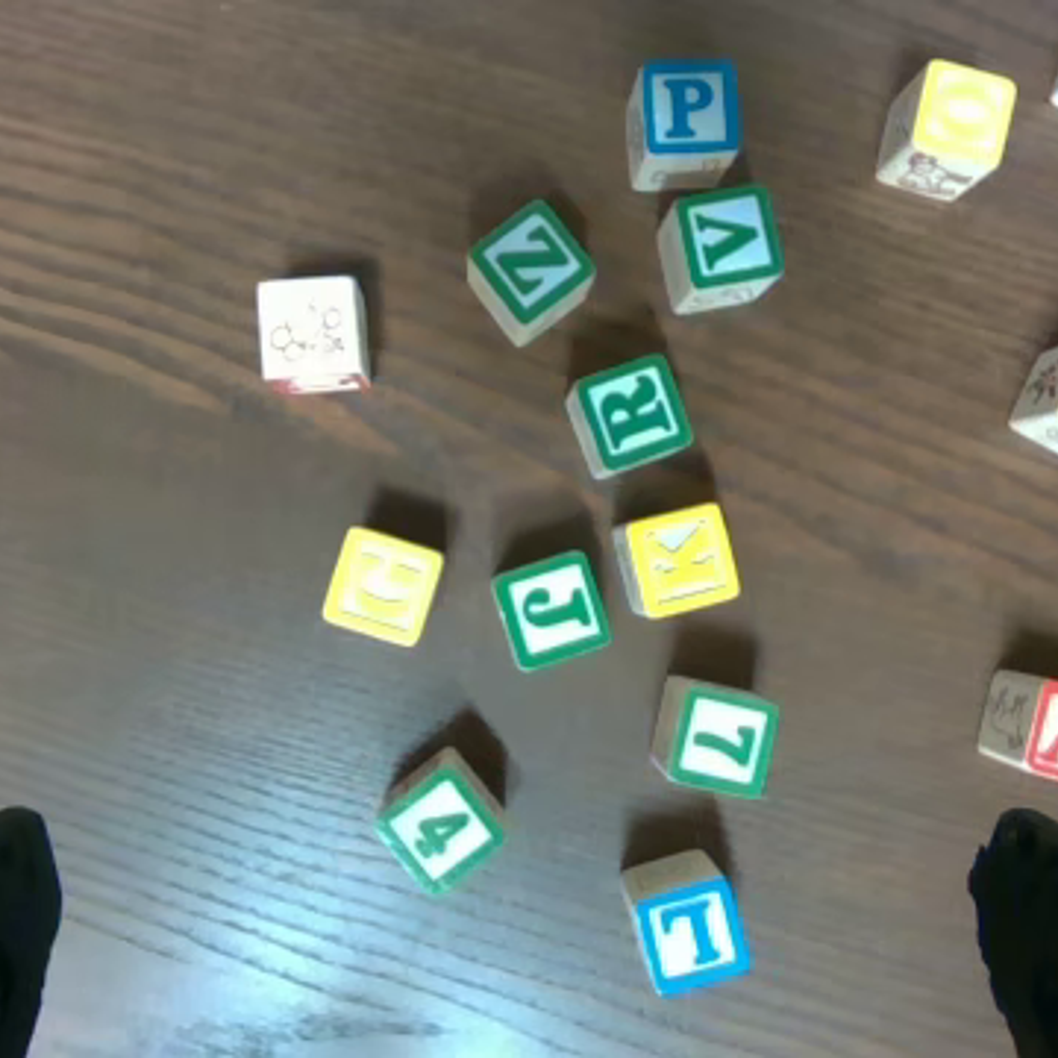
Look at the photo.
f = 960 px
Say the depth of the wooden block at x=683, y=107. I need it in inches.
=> 11.7 in
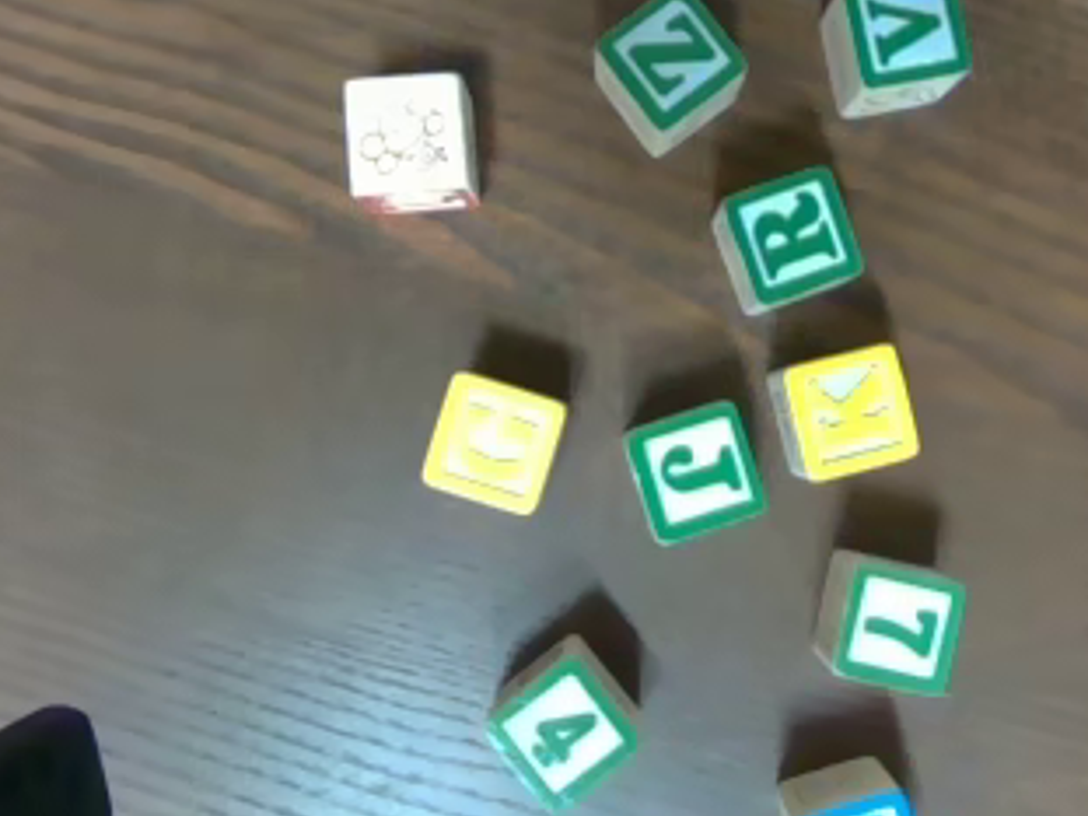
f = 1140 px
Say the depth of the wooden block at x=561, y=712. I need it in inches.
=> 11.3 in
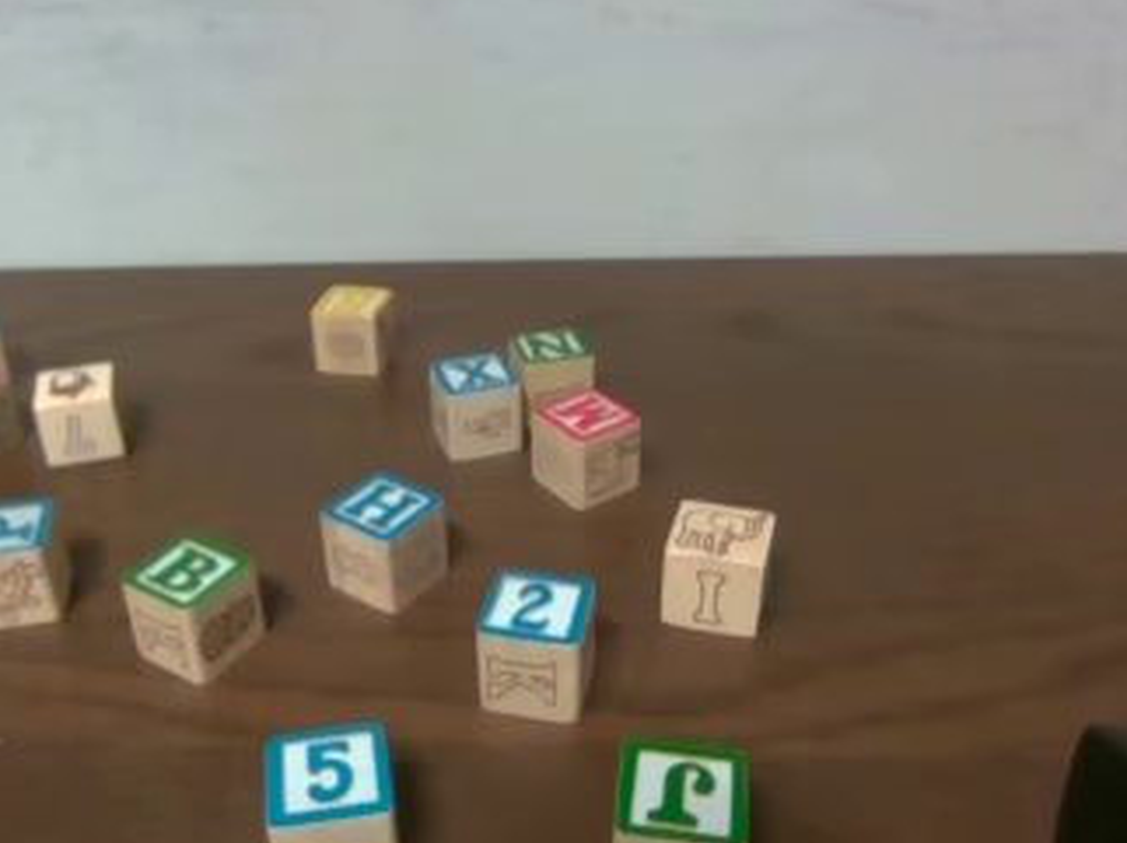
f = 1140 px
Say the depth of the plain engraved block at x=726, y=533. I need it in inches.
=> 13.8 in
